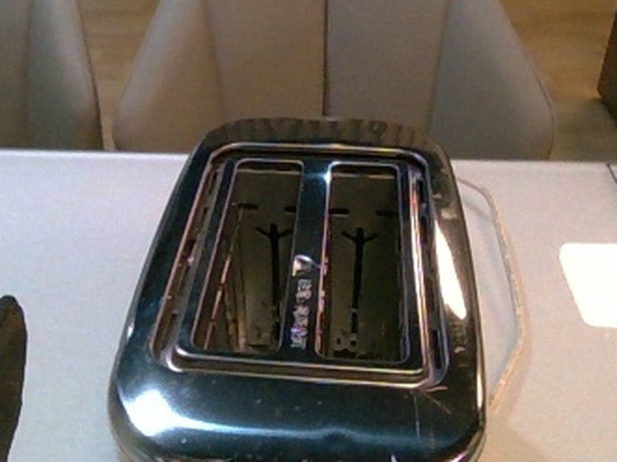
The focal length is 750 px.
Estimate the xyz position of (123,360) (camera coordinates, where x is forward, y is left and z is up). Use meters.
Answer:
(0.307, 0.076, -0.053)

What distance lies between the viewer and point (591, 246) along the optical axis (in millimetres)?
665

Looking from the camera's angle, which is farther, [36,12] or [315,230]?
[36,12]

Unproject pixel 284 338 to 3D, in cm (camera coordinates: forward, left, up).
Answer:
(31.6, 1.1, -4.4)

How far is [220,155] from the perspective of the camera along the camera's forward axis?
42.8cm

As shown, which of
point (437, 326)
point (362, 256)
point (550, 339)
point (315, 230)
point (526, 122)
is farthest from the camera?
point (526, 122)

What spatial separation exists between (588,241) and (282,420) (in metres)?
0.468

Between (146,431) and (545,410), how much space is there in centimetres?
33.2

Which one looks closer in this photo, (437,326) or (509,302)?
(437,326)

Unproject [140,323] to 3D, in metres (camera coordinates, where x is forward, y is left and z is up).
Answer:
(0.323, 0.073, -0.040)

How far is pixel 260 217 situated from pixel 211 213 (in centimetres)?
4.3

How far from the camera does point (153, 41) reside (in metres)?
0.829

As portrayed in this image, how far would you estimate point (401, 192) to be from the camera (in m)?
0.403

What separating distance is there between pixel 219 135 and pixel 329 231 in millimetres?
109

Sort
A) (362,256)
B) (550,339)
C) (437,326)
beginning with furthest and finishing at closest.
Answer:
(550,339)
(362,256)
(437,326)

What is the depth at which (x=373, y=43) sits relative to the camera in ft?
2.894

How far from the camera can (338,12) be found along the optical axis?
880 millimetres

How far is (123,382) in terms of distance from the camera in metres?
0.297

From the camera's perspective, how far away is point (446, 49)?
2.848 ft

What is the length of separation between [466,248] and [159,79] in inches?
21.31

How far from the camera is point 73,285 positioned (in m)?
0.614

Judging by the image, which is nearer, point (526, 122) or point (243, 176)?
point (243, 176)

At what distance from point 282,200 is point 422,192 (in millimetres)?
79
